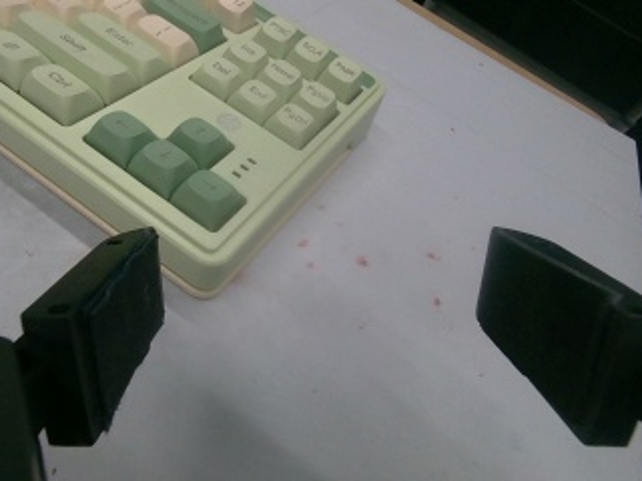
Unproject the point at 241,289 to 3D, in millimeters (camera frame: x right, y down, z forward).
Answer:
(-29, 18, 158)

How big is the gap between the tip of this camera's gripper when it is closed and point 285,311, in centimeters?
5.2

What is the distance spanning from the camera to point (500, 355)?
189 millimetres

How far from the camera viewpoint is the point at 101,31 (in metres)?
0.169

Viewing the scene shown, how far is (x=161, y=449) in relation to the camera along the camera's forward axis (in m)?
0.116

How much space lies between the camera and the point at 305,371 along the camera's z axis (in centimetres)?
14.8

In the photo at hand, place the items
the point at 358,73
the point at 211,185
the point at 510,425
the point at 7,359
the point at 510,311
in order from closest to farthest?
the point at 7,359, the point at 510,311, the point at 211,185, the point at 510,425, the point at 358,73

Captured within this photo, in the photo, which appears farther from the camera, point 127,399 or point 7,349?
point 127,399

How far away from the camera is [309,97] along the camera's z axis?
7.43 inches

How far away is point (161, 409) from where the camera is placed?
0.401 ft

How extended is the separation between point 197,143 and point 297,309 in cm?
7.0

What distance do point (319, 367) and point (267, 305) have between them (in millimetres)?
29

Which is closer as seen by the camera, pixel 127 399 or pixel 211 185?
pixel 127 399

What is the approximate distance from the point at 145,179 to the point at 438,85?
0.864ft

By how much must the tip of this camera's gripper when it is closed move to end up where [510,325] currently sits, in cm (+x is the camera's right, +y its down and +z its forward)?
(3.9, 1.1, -2.1)

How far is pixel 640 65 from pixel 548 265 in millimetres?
1696

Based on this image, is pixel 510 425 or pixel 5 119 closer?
pixel 5 119

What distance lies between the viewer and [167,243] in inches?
5.39

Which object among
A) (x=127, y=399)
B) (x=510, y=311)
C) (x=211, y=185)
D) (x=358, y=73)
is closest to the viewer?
(x=510, y=311)

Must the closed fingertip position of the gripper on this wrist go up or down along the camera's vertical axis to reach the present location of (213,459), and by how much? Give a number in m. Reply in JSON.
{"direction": "down", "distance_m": 0.055}

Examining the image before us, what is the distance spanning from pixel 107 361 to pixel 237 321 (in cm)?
8.2

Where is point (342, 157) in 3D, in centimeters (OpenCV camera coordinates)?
(1.0, -4.1, 21.8)

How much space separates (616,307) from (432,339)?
0.370 ft

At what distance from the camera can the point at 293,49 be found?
206mm

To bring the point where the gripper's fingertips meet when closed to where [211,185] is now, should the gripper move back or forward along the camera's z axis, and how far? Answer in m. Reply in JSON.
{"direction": "forward", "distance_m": 0.030}

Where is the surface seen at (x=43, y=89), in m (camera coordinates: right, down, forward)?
(-0.096, -0.052, 0.142)

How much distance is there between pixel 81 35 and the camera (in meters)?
0.167
